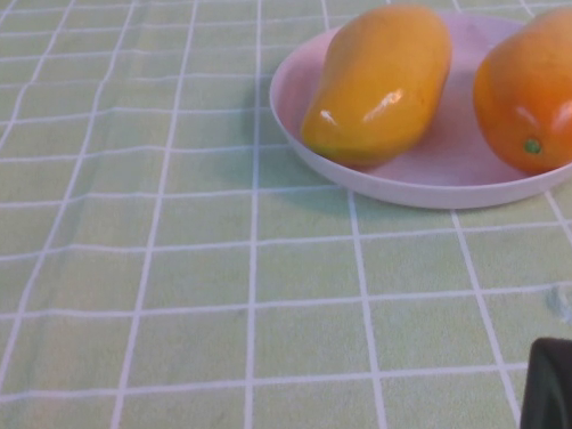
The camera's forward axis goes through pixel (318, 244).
Report the vector from the camera to the mango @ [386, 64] as three numbers in centimetres, with axes x right, y down, z forward.

(3.3, -8.8, 33.6)

